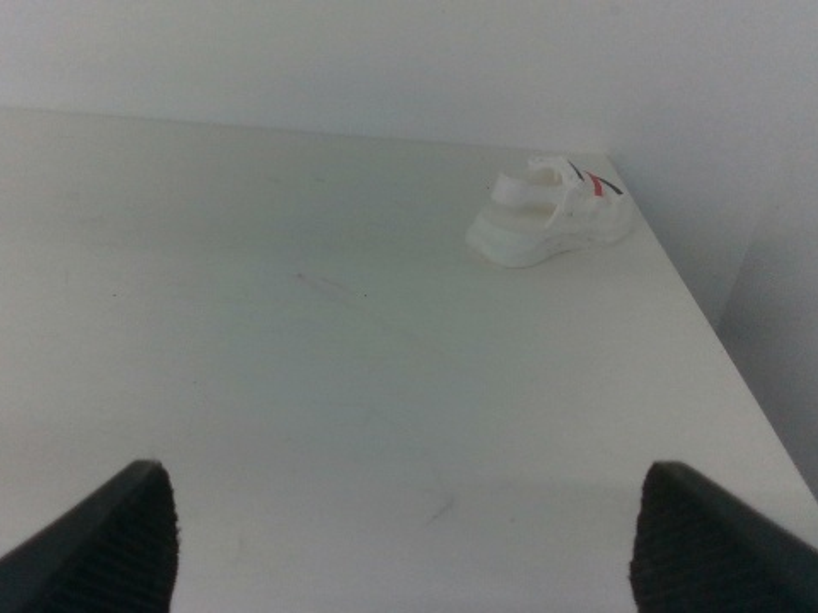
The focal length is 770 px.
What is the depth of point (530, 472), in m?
0.322
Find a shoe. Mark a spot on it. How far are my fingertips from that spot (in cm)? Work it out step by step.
Where the fingertips would meet: pixel (406, 518), depth ≈ 11.9 cm
Shoe: pixel (558, 211), depth ≈ 46.9 cm
Ahead = object depth − fingertip depth = 46.9 − 11.9 = 35.0 cm
Right of the fingertips ≈ 11.4 cm
Down from the fingertips ≈ -9.2 cm
Straight-line distance = √(ahead² + right² + down²) = √(35.0² + 11.4² + (-9.2)²) = 37.9 cm
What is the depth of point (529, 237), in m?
0.465
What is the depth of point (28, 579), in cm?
8.1
